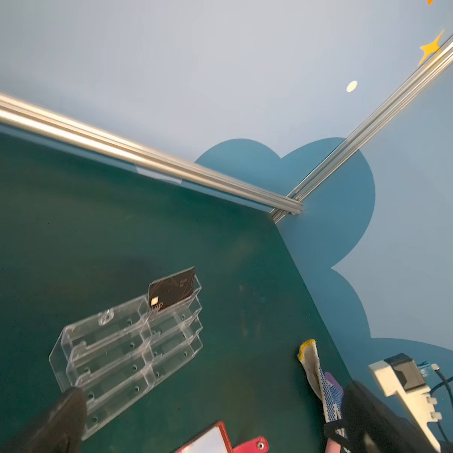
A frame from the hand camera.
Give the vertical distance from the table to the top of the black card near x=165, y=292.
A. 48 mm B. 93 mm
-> B
